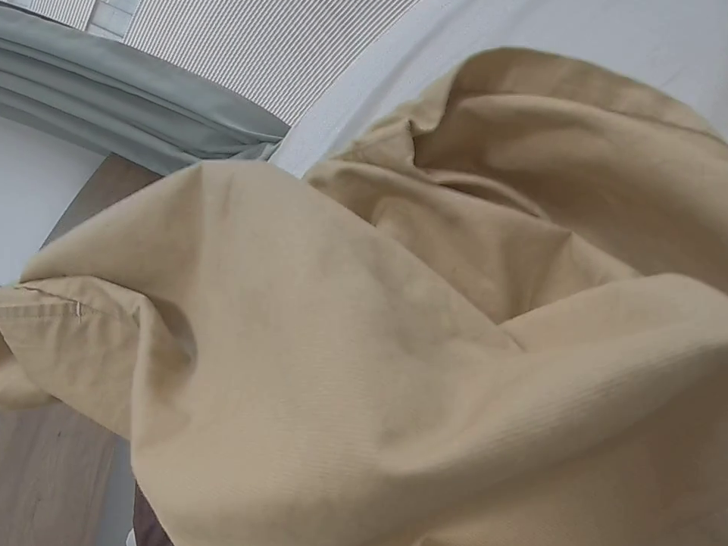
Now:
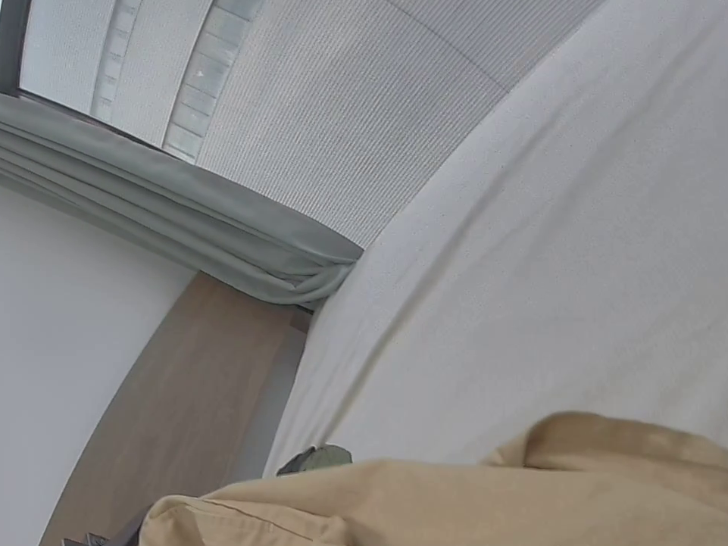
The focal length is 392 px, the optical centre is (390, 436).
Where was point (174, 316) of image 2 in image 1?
[81, 202]
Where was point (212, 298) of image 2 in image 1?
[124, 182]
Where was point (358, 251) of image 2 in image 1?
[286, 128]
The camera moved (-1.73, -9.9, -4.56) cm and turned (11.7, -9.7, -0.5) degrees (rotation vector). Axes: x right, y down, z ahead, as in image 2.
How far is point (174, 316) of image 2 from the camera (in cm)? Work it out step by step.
Same point in image 1: (81, 202)
Lens distortion: too large to triangulate
Estimated depth: about 115.8 cm
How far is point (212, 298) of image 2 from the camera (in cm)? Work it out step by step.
Same point in image 1: (124, 182)
Lens distortion: too large to triangulate
Estimated depth: about 125.9 cm
